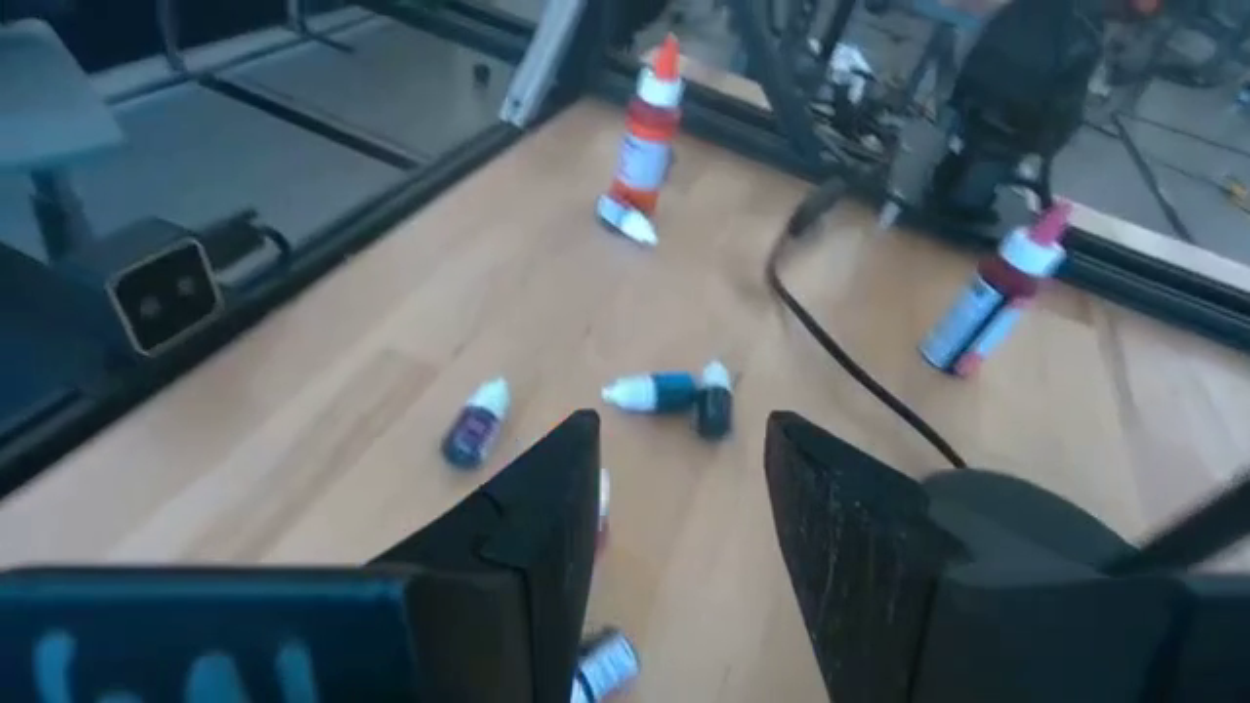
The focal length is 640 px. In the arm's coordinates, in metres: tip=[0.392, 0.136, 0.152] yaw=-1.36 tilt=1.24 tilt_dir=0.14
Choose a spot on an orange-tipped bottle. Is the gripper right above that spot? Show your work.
Orange-tipped bottle: pixel (645, 159)
Spot straight below the gripper: below the picture
Error right in the picture ≈ 0.022 m
Error up in the picture ≈ 0.338 m
Picture right, in the arm's axes = (cos(yaw), sin(yaw)) = (cos(-1.36), sin(-1.36)) = (0.209, -0.978)
Picture up, in the arm's axes = (-sin(yaw), cos(yaw)) = (0.978, 0.209)
Move = error right × picture right + error up × picture up = 0.022 × (0.209, -0.978) + 0.338 × (0.978, 0.209) = (0.335, 0.049) m
Target = tip + move = (0.392, 0.136) + (0.335, 0.049) = (0.727, 0.185) m
Length of the move = √(0.335² + 0.049²) = 0.339 m
Lined up (within 0.02 m)? 0.339 ≥ 0.02, so no
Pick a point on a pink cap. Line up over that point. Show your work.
Pink cap: pixel (1047, 231)
Spot straight below the gripper: below the picture
Error right in the picture ≈ 0.232 m
Error up in the picture ≈ 0.233 m
Picture right, in the arm's axes = (cos(yaw), sin(yaw)) = (cos(-1.36), sin(-1.36)) = (0.209, -0.978)
Picture up, in the arm's axes = (-sin(yaw), cos(yaw)) = (0.978, 0.209)
Move = error right × picture right + error up × picture up = 0.232 × (0.209, -0.978) + 0.233 × (0.978, 0.209) = (0.276, -0.178) m
Target = tip + move = (0.392, 0.136) + (0.276, -0.178) = (0.668, -0.042) m
Length of the move = √(0.276² + (-0.178)²) = 0.328 m
Lined up already (within 0.02 m)? 0.328 ≥ 0.02, so no
